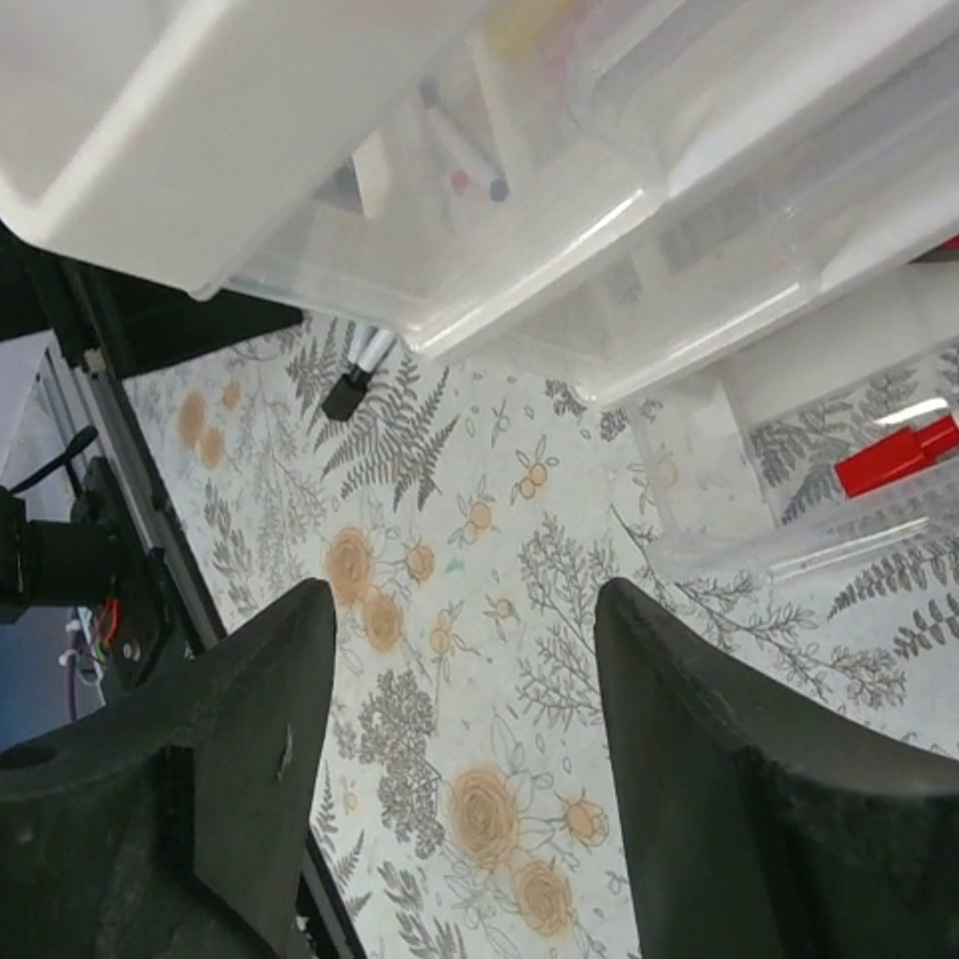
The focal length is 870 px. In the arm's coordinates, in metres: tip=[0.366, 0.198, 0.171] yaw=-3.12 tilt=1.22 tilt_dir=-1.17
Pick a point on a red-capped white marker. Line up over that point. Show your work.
Red-capped white marker: pixel (910, 450)
Spot straight below the gripper: (857, 618)
Offset right in the image ≈ 0.027 m
Offset up in the image ≈ 0.043 m
Image right, in the arm's axes = (cos(yaw), sin(yaw)) = (cos(-3.12), sin(-3.12)) = (-1.000, -0.022)
Image up, in the arm's axes = (-sin(yaw), cos(yaw)) = (0.022, -1.000)
Move = offset right * image right + offset up * image up = 0.027 * (-1.000, -0.022) + 0.043 * (0.022, -1.000) = (-0.026, -0.044) m
Goal = tip + move = (0.366, 0.198) + (-0.026, -0.044) = (0.340, 0.154) m
Length of the move = sqrt((-0.026)^2 + (-0.044)^2) = 0.051 m
Lined up before the move (within 0.02 m)? 0.051 >= 0.02, so no
